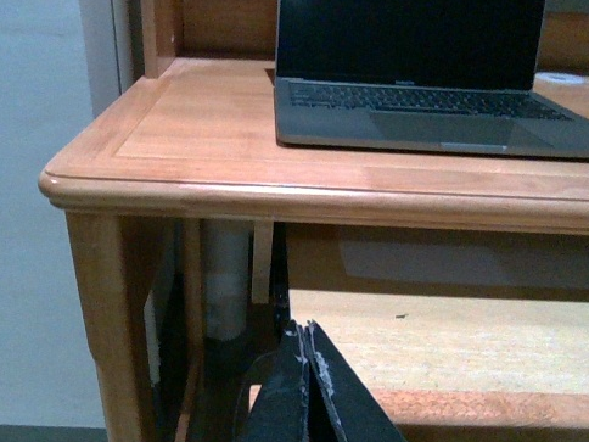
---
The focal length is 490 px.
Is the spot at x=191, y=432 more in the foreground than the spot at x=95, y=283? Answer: No.
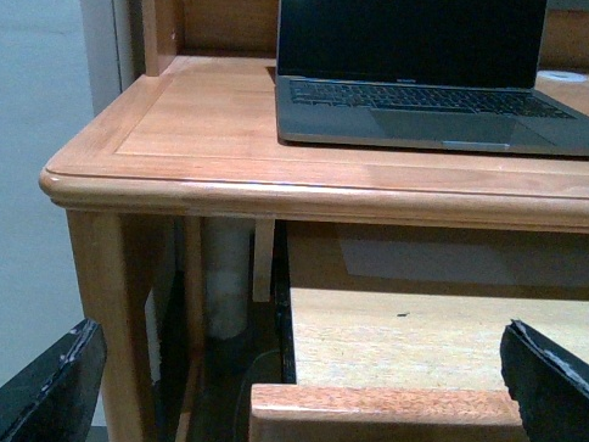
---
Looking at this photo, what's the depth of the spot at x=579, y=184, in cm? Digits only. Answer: 36
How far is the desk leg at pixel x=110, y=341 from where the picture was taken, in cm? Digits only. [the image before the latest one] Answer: 38
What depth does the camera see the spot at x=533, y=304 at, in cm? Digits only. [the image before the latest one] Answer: 36
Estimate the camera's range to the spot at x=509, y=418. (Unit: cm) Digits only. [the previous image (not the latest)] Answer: 24
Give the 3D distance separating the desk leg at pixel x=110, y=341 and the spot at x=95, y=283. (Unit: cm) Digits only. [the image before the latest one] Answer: 6
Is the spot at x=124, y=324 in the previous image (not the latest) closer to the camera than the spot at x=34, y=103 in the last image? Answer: Yes.
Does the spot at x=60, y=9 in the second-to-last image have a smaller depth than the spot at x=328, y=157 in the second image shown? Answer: No.
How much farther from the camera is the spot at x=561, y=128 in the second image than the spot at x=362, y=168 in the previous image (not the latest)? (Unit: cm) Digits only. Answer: 10
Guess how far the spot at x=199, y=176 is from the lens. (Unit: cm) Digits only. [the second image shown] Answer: 32
